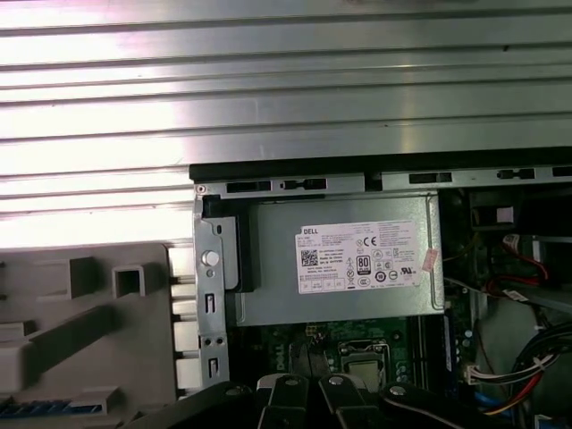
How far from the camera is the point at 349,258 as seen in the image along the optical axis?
22.4 cm

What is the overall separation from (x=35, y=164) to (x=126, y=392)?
0.263 m

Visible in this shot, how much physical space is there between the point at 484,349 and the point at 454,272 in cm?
8.8

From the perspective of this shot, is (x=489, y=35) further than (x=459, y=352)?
Yes

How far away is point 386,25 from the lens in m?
0.391

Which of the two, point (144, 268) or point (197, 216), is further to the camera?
point (144, 268)

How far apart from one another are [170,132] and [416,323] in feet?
1.081

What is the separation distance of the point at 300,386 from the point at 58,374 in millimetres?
368

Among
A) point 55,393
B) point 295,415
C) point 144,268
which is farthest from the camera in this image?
point 55,393

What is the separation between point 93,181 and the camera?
0.379 meters

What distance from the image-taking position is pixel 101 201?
14.93 inches

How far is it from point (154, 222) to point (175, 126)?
10.7 centimetres

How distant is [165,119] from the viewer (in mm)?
382

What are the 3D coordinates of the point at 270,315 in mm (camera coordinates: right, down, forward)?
(-10, 61, 222)

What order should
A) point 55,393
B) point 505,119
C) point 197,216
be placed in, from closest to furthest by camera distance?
point 197,216
point 55,393
point 505,119

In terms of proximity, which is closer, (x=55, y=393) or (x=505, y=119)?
(x=55, y=393)

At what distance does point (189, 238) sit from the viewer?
37.9cm

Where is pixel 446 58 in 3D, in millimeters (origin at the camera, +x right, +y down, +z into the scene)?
(180, -179, 392)

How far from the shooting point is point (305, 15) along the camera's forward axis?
1.273 ft

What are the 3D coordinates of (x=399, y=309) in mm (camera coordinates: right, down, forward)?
(72, 58, 224)

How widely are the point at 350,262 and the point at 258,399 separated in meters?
0.130

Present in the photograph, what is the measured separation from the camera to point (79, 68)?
38.2 cm

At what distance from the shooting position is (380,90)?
0.389 meters
